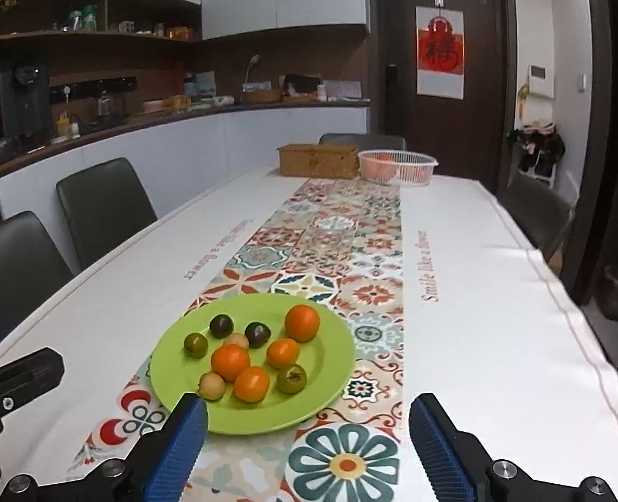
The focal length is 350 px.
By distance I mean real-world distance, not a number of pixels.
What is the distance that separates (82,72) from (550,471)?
7.003 ft

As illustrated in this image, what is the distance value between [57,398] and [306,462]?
0.297m

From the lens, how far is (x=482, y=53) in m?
1.976

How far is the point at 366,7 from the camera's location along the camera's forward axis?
65.75 inches

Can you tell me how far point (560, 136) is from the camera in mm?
1728

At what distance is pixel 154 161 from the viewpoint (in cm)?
147.9

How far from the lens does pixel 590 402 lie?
0.273 metres

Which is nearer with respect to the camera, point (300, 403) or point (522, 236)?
point (300, 403)

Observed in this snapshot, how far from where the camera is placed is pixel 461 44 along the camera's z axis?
78.41 inches

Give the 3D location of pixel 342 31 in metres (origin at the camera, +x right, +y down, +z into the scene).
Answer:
(0.201, -1.392, 1.893)

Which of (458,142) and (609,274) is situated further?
(458,142)

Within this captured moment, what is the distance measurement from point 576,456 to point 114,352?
53.4 centimetres

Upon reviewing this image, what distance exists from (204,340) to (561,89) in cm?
244.5

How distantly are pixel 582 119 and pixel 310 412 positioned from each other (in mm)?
2134

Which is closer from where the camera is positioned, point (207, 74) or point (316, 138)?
point (316, 138)

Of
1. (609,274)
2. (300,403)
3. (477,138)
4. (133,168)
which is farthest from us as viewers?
(477,138)

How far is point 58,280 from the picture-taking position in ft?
2.682

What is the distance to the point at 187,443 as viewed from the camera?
8.8 centimetres

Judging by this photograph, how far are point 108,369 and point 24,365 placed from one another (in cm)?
28.9

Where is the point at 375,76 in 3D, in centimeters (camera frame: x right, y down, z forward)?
(43.1, -117.7, 211.6)

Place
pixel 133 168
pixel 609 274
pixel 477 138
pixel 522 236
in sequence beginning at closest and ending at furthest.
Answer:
1. pixel 522 236
2. pixel 133 168
3. pixel 609 274
4. pixel 477 138

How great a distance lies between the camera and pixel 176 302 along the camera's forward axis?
1.597ft

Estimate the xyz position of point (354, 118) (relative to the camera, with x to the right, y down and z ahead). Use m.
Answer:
(0.265, -0.791, 1.974)
